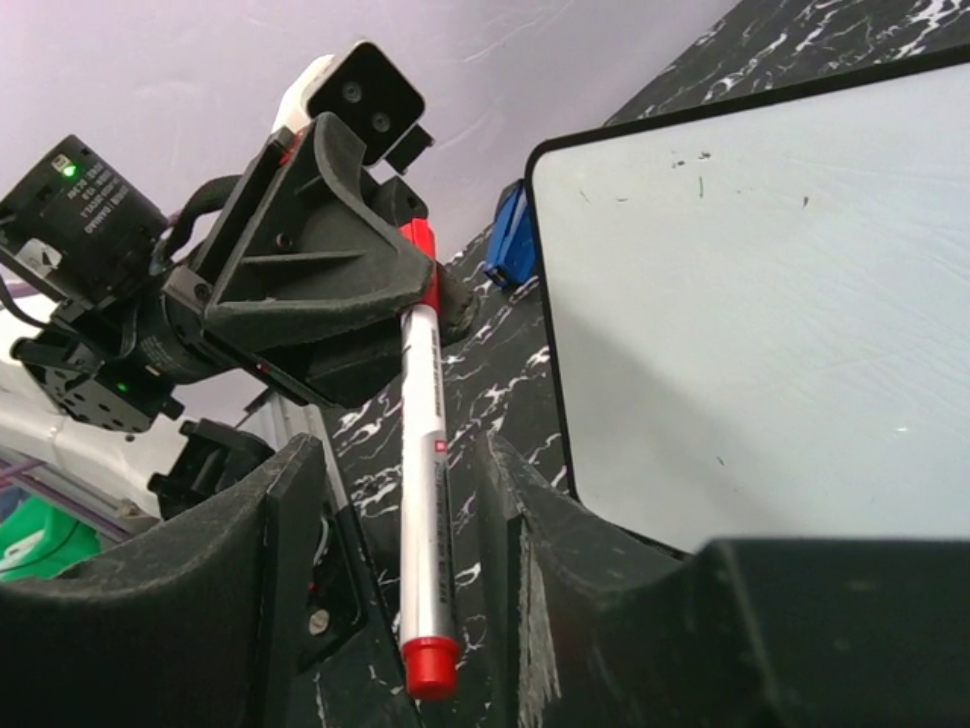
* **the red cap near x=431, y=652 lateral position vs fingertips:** 7 mm to the right
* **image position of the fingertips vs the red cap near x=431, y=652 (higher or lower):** higher
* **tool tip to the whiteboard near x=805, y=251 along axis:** 98 mm
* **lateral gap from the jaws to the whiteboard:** 143 mm to the right
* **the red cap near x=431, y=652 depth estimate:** 113 mm
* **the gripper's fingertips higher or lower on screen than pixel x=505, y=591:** higher
